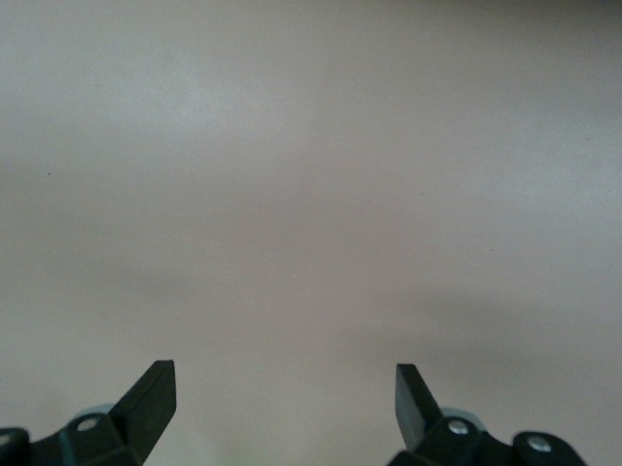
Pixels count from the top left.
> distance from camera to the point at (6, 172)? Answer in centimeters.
57.3
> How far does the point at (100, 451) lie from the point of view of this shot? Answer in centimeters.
9.8
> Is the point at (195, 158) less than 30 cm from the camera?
no
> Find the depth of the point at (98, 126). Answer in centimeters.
55.3
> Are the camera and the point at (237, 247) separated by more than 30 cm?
yes
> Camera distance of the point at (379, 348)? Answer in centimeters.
57.0
